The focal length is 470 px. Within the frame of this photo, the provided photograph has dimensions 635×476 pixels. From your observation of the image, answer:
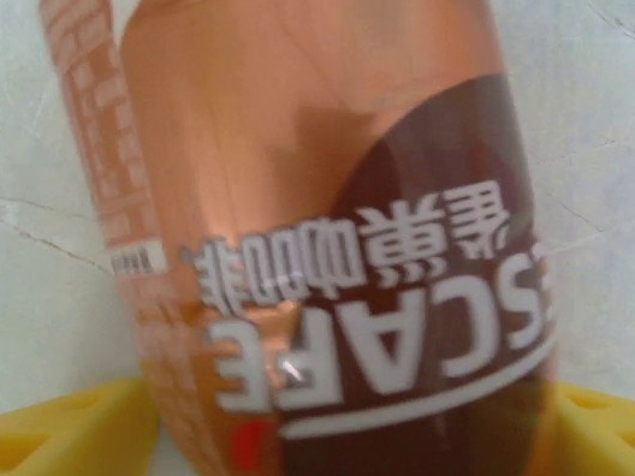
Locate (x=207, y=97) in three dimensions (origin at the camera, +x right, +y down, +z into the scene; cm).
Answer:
(-1.5, -1.9, 6.2)

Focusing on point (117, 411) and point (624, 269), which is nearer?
point (117, 411)

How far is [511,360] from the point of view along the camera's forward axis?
0.066 metres

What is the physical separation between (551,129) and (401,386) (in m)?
0.079

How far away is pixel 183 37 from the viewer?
0.208 feet

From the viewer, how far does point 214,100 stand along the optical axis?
0.062m

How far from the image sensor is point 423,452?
2.48 inches

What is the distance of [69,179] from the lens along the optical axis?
0.100 metres

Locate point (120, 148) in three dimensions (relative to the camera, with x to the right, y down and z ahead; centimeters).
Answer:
(-2.9, -1.3, 7.1)

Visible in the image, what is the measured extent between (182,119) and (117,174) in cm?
1.7

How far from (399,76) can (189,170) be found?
0.031 metres

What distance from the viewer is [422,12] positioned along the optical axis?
66 millimetres

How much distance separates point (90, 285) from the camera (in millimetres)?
98

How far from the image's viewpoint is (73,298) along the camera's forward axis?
98 mm

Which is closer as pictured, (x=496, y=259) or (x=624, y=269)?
(x=496, y=259)

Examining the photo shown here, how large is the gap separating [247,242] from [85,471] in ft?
0.139

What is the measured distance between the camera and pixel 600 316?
10.5 centimetres

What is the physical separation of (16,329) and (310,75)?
8.0 cm

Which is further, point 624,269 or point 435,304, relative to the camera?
point 624,269

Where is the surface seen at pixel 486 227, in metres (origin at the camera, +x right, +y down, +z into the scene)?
(0.023, -0.001, 0.064)
